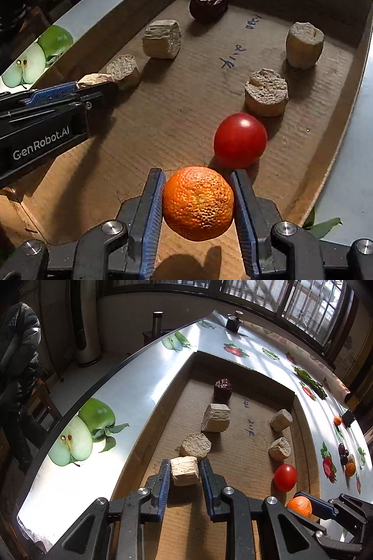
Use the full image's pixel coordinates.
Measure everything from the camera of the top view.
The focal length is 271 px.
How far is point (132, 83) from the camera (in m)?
0.21
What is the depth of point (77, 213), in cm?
15.9
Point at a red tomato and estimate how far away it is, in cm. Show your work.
Pixel: (240, 139)
Endpoints: (213, 140), (268, 140)
Apparent span = 268 - 213 = 55 px
Actual span ≈ 3.0 cm
Distance from the camera = focal length * actual span / apparent span = 271 * 3.0 / 55 = 14.8 cm
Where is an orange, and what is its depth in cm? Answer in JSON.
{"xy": [198, 203], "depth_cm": 9.8}
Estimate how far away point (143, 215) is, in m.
0.09
